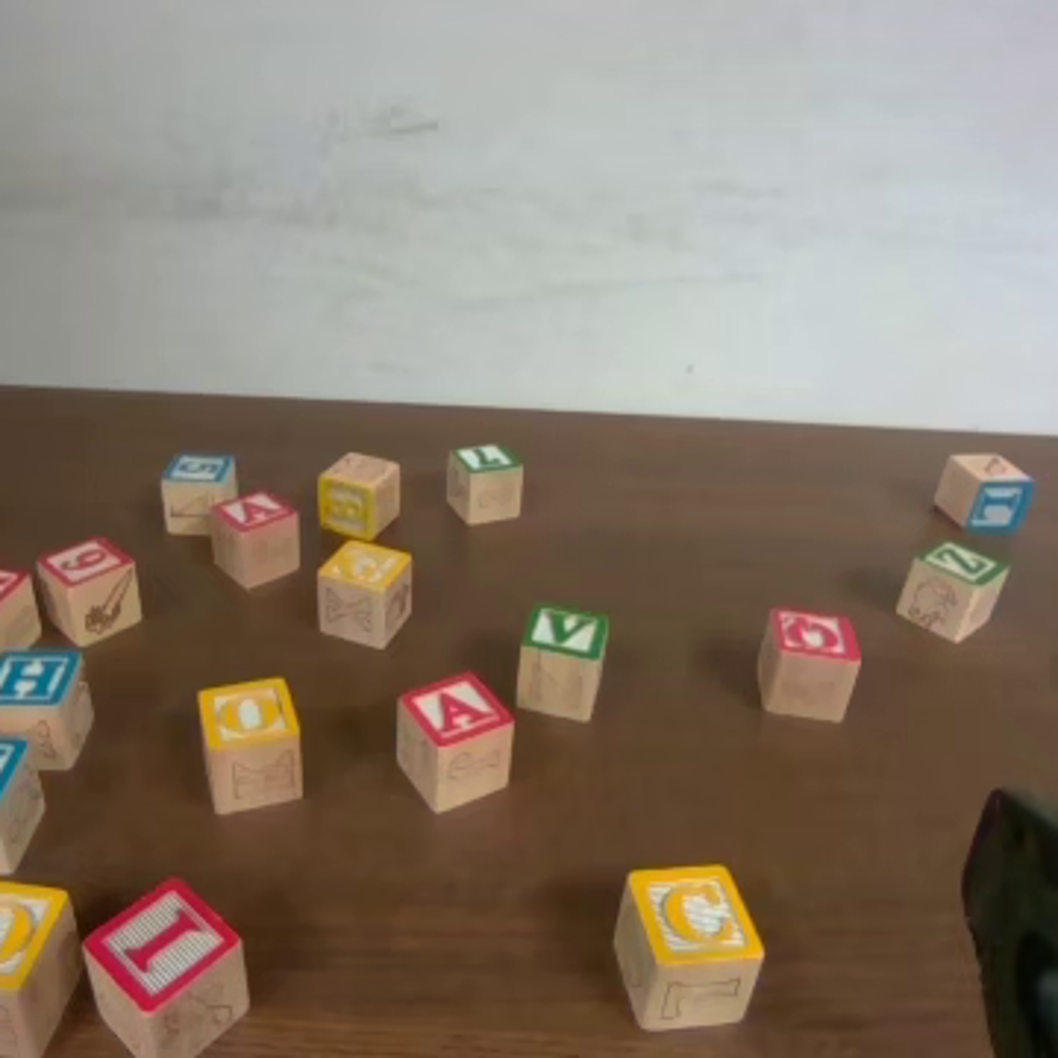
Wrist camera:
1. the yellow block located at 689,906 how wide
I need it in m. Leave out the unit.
0.028
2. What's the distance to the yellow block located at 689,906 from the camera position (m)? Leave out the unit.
0.261
